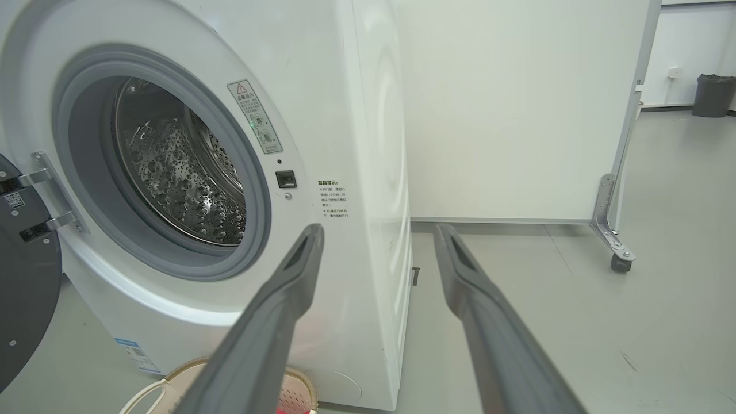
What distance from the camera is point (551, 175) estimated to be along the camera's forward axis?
83.3 cm

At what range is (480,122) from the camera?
80.5cm

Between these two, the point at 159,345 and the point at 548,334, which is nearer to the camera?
the point at 159,345

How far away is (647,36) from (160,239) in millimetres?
1156

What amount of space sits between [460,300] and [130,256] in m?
0.56

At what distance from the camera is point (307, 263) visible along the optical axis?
0.292 ft

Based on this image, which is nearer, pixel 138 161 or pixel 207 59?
pixel 207 59

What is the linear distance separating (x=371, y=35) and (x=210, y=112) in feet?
0.68

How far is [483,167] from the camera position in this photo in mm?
863

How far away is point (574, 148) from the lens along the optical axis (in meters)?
0.79

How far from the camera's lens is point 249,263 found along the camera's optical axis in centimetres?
40.9

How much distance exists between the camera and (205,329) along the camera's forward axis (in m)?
0.48

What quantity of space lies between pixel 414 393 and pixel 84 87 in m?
0.71

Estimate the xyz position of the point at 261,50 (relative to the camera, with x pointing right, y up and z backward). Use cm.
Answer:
(-9.7, 16.5, -26.3)

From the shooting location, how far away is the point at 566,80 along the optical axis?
2.327 ft

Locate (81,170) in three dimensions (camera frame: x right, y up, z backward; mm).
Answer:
(-422, 81, -404)

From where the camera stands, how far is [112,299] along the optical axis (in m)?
0.50

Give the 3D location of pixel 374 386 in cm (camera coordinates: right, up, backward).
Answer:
(1.7, -27.7, -47.6)

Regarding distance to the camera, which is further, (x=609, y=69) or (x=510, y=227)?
(x=510, y=227)

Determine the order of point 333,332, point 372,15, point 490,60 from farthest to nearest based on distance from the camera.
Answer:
point 490,60
point 333,332
point 372,15

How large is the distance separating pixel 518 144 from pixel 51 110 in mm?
987

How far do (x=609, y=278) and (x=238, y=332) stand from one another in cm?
98.9

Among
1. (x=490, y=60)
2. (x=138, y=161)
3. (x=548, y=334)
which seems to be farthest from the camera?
(x=490, y=60)
